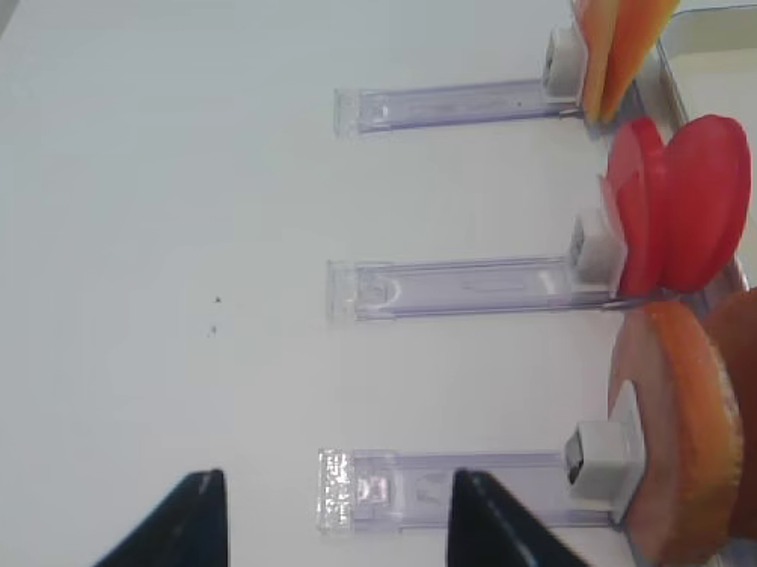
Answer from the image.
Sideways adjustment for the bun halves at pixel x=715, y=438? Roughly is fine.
right: 12 cm
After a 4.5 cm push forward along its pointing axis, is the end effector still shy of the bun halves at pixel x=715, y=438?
yes
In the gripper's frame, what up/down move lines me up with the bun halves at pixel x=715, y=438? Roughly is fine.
down: 4 cm
